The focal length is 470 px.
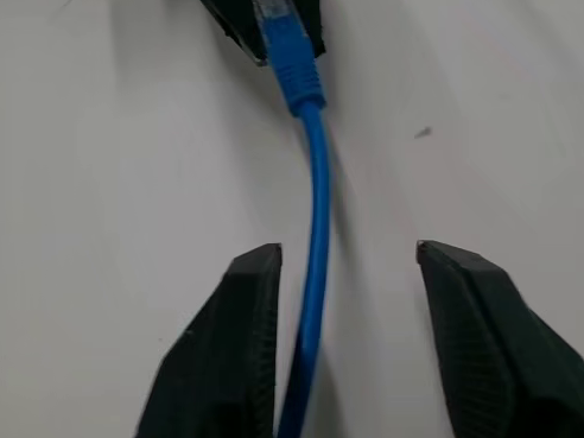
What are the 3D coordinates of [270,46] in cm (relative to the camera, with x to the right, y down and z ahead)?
(-0.6, -4.9, 13.3)

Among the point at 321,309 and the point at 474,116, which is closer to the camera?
the point at 321,309

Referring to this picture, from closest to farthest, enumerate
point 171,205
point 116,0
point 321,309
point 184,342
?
point 184,342
point 321,309
point 171,205
point 116,0

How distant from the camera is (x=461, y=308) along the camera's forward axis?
2.96 inches

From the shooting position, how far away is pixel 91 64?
18.3 centimetres

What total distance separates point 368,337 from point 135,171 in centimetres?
9.4

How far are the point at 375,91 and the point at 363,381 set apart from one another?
102 millimetres

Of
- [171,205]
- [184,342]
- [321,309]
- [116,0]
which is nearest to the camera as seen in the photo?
[184,342]

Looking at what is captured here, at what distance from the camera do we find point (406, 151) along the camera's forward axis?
6.20 inches

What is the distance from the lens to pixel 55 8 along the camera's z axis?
19.8cm

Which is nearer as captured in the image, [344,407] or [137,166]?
[344,407]

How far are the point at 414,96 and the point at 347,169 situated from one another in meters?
0.04

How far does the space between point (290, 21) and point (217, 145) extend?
0.158 feet

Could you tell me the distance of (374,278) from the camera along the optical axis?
13.4 centimetres

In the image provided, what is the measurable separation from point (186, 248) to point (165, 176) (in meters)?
0.03

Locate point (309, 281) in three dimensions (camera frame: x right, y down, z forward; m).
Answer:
(0.004, 0.013, 0.098)

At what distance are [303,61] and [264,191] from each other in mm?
43

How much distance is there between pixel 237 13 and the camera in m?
0.14

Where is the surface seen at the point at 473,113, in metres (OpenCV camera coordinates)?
(0.065, -0.038, 0.165)

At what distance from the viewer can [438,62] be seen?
0.18 meters

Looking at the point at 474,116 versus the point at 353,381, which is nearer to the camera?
the point at 353,381

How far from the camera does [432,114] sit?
165 millimetres

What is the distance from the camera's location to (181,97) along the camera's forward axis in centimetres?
17.2
